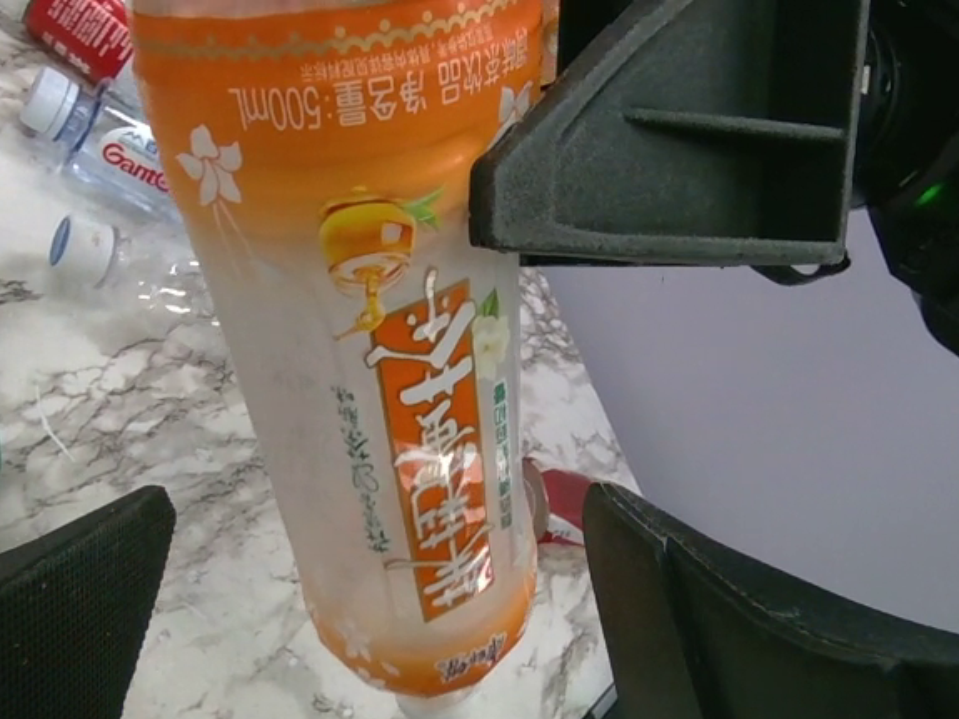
Find which of the label near (95, 45) and the orange bottle near (332, 104) is closer to the robot's fingertips.
[a] the label
[b] the orange bottle

b

